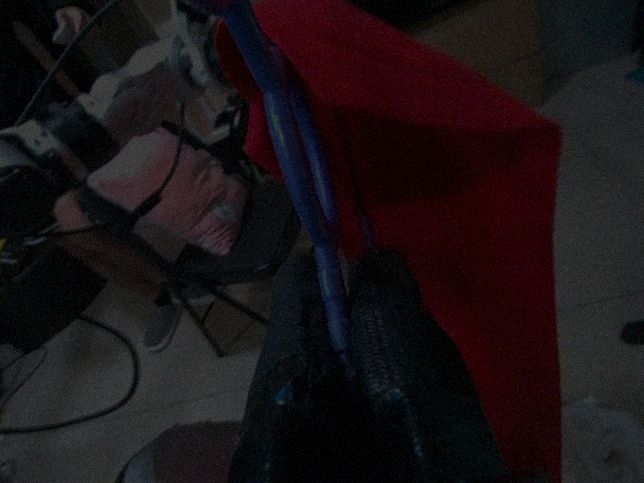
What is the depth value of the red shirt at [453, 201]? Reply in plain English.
Around 5.6 inches.

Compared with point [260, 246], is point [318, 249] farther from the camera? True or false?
false

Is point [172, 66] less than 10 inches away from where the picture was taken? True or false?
false

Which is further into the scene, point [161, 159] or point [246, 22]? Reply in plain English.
Point [161, 159] is deeper.

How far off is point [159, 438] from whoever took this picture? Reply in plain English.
Point [159, 438] sits about 16.4 inches away.

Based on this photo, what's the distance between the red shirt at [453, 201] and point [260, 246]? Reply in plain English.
Roughly 33.0 inches in a straight line.

